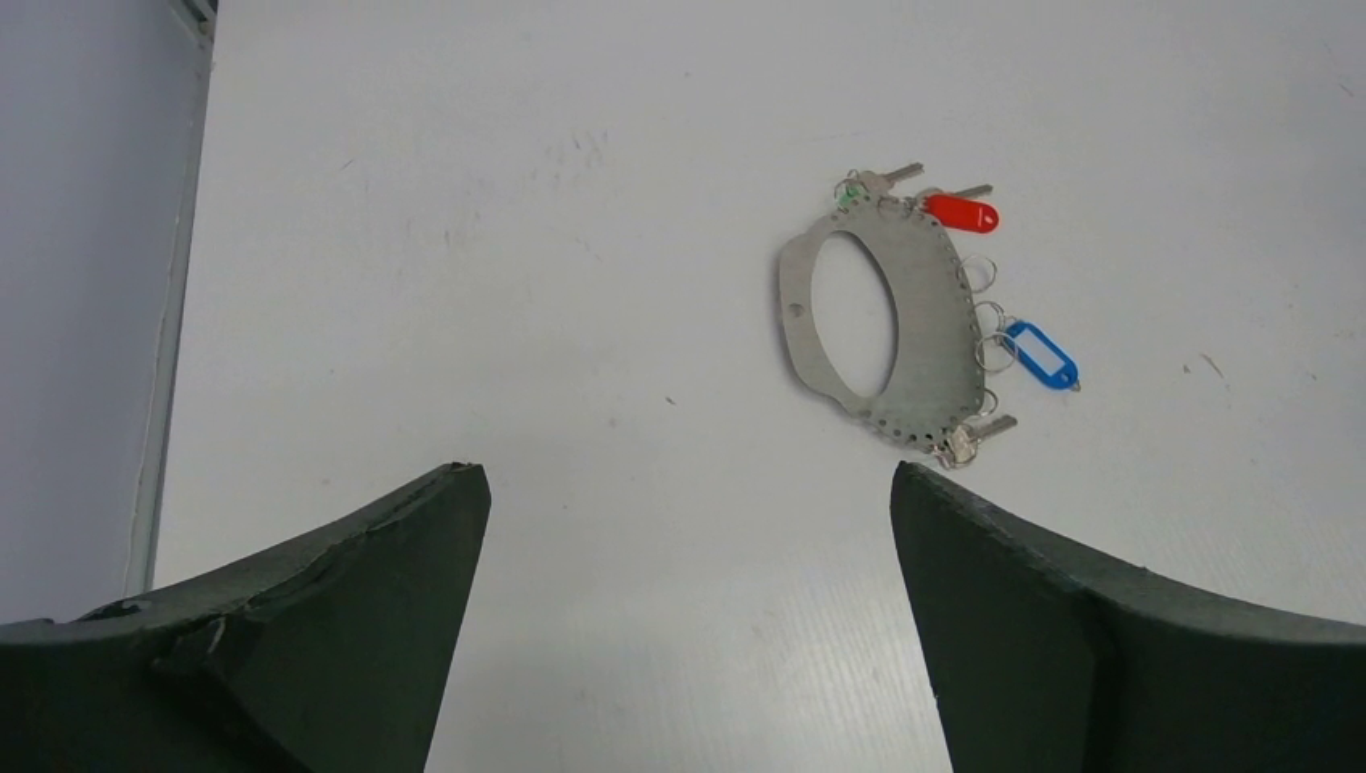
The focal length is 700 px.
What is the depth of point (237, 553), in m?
0.378
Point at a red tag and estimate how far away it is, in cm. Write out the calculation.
Pixel: (970, 216)
Opposite edges: (926, 207), (997, 221)
Apparent size = sqrt((997 - 926)^2 + (221 - 207)^2) = 72 px
True size ≈ 4.3 cm
Distance from the camera = focal length * true size / apparent size = 700 * 4.3 / 72 = 41.8 cm
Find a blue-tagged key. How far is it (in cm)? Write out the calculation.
Pixel: (1036, 350)
Opposite edges: (1009, 324), (1076, 391)
Apparent size = sqrt((1076 - 1009)^2 + (391 - 324)^2) = 95 px
True size ≈ 5.1 cm
Distance from the camera = focal length * true size / apparent size = 700 * 5.1 / 95 = 37.6 cm
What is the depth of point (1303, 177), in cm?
42.4
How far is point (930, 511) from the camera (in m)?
0.124
